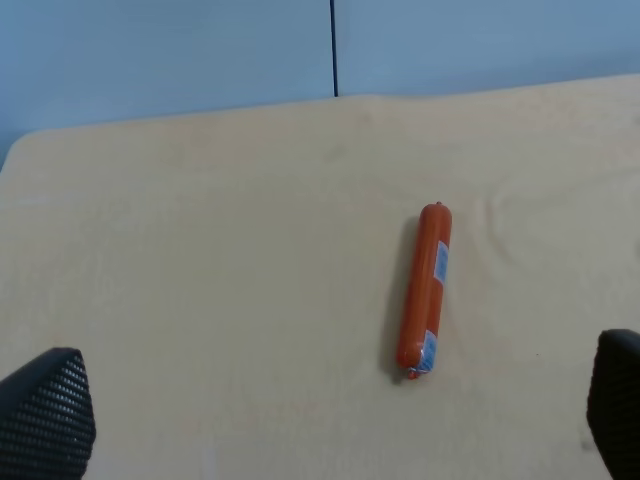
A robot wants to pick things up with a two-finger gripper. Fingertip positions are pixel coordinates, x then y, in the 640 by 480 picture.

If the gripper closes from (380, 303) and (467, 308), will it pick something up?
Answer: Yes

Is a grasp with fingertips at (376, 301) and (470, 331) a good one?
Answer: Yes

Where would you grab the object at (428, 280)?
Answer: [[395, 281], [457, 290]]

